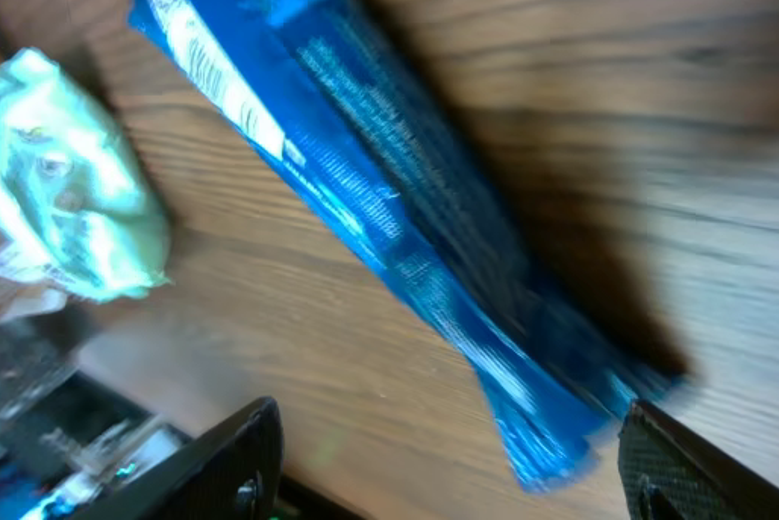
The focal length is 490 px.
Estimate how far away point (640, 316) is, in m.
0.139
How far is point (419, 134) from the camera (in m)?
0.117
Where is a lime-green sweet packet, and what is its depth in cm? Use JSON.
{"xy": [64, 191], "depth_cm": 22.0}
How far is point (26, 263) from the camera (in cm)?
26.0
